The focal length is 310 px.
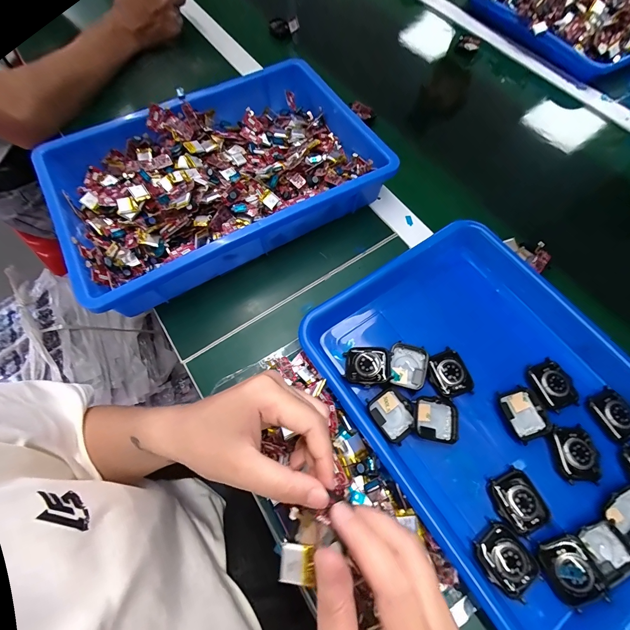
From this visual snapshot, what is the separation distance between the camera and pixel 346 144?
42.2 cm

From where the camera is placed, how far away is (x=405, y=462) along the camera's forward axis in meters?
0.28

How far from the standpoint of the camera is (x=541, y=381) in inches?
11.63

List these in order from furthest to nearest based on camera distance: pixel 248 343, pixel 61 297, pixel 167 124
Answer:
1. pixel 61 297
2. pixel 167 124
3. pixel 248 343

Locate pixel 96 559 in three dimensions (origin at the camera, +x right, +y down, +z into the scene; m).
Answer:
(-0.137, 0.154, 0.196)

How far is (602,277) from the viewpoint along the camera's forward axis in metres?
0.88

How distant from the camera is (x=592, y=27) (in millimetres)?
537

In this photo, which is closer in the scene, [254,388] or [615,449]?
[254,388]

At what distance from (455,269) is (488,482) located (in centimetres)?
21.1

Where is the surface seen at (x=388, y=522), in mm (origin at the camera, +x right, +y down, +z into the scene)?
(43, 121, 181)

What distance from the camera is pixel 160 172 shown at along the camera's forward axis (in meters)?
0.42

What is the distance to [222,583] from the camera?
0.29 metres

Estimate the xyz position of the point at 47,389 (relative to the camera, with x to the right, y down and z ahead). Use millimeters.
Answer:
(-258, 72, 300)

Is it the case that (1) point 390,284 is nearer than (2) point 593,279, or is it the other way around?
(1) point 390,284

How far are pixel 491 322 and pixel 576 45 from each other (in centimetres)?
57.8

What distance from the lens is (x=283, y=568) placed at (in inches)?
7.17

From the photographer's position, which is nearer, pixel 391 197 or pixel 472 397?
pixel 472 397

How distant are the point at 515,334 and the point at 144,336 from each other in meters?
0.82

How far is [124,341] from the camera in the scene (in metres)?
0.76

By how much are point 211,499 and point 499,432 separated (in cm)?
33.5

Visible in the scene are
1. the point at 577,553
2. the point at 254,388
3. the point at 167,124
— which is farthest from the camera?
the point at 167,124

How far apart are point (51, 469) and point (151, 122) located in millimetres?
416

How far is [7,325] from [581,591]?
1.01 m
